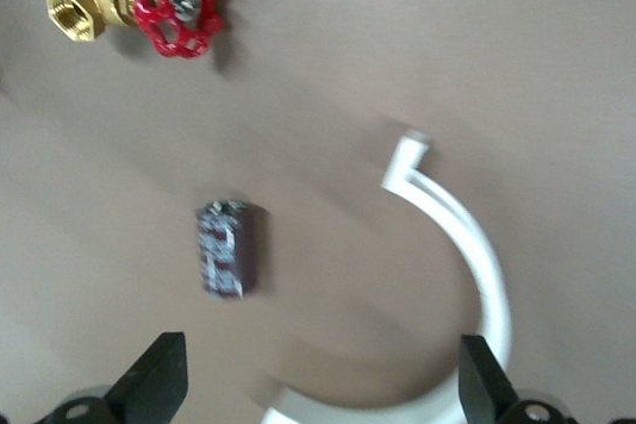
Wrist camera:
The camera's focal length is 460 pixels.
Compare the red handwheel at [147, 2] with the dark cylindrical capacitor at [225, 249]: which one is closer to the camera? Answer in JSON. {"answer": "red handwheel"}
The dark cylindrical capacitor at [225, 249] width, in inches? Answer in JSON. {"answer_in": 1}
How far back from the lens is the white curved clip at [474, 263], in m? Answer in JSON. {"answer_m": 0.21}
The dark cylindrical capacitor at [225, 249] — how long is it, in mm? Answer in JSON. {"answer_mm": 51}
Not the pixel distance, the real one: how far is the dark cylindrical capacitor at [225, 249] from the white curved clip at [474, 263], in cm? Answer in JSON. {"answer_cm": 12}
